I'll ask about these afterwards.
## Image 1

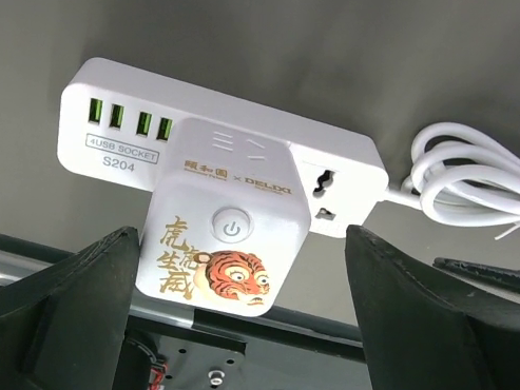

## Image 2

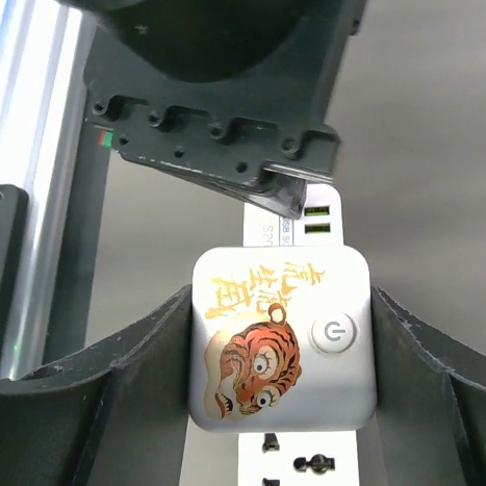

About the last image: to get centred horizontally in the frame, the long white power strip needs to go left.
